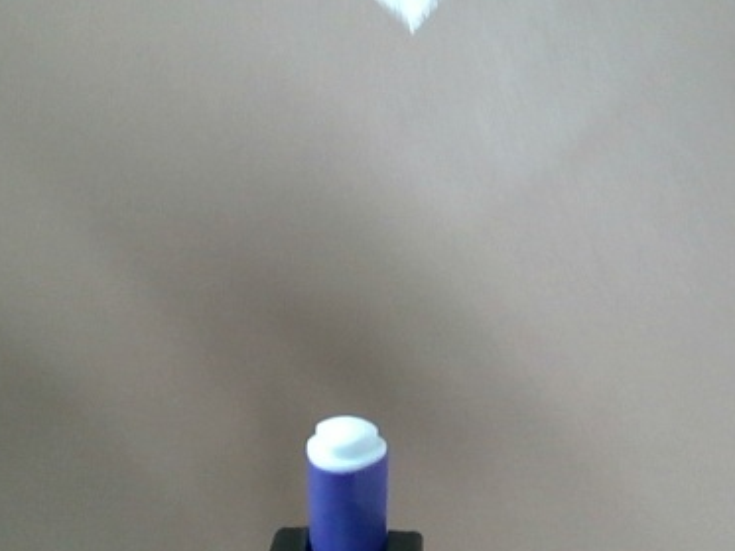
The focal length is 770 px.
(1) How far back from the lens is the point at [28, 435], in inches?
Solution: 13.7 in
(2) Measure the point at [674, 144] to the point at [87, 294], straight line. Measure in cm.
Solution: 25.7 cm
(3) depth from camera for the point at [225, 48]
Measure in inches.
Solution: 12.5 in
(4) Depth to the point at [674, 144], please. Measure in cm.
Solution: 30.9 cm
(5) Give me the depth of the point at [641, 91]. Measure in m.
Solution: 0.307 m
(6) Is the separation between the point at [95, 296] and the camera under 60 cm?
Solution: yes
